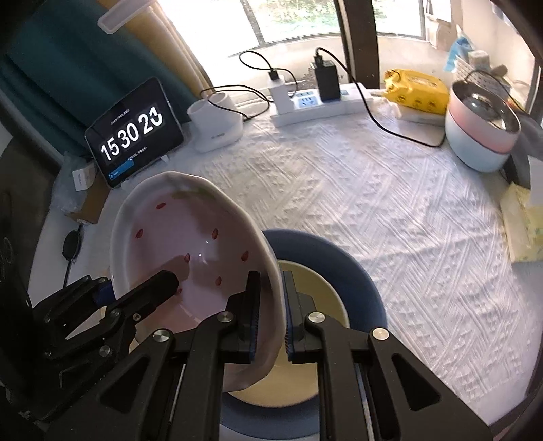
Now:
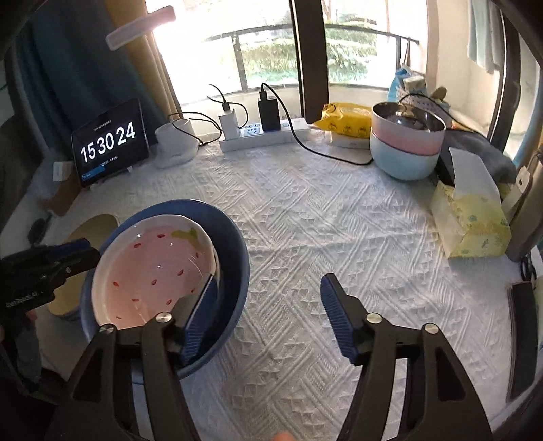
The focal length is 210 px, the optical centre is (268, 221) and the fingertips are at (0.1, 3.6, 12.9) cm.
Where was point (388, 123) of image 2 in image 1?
[469, 111]
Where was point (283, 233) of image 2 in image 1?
[376, 237]
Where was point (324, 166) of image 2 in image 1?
[399, 148]
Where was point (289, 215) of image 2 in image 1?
[378, 214]
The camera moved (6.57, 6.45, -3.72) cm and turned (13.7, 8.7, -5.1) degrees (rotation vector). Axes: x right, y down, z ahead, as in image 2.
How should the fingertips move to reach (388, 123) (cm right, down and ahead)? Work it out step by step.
Match in image 1: (469, 111)
Lens distortion: too large to triangulate
Estimated depth ≈ 21.7 cm
Right of the camera ≈ 15.5 cm
Down from the camera ≈ -12.7 cm
Offset = (right, down, depth) - fingertips = (15.5, -12.7, 21.7) - (0.1, 3.6, 12.9) = (15.4, -16.3, 8.8) cm
If I closed now, would that point be between the fingertips? no
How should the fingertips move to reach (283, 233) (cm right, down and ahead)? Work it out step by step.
Match in image 1: (376, 237)
Lens distortion: large, but it has little effect on this depth
Corrected for the turn = (376, 237) rotated by (-13.7, -8.7, 5.1) degrees = (339, 295)
Shift in y = 295 - 233 = 62 px
Pixels from centre = 295 - 221 = 74 px
Depth = (focal length * move down - pixels from centre * move ahead) / shift = (210 * 6.45 - 74 * (-3.72)) / 62 = (1354.5 - (-275.28)) / 62 = 1629.78 / 62 = 26.3 cm
Right of the camera = (x - centre x) * depth / focal length = (283 - 268) * 26.3 / 210 = 1.9 cm
Down from the camera = (y - centre y) * depth / focal length = (233 - 221) * 26.3 / 210 = 1.5 cm
Offset = (right, down, depth) - fingertips = (1.9, 1.5, 26.3) - (0.1, 3.6, 12.9) = (1.8, -2.1, 13.4) cm
If I closed now, would that point be between the fingertips? no
